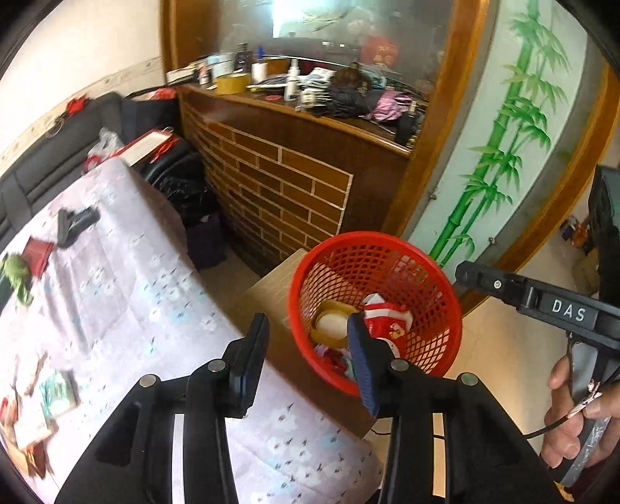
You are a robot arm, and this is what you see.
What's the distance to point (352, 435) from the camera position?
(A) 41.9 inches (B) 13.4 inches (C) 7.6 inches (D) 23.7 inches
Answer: (C)
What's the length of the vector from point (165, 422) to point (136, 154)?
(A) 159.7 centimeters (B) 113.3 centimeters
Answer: (B)
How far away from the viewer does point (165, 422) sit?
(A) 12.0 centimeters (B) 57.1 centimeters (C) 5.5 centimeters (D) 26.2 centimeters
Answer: (C)
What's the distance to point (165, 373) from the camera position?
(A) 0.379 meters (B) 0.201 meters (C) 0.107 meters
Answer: (B)
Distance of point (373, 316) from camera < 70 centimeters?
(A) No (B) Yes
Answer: (B)
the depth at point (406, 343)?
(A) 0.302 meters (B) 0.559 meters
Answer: (A)
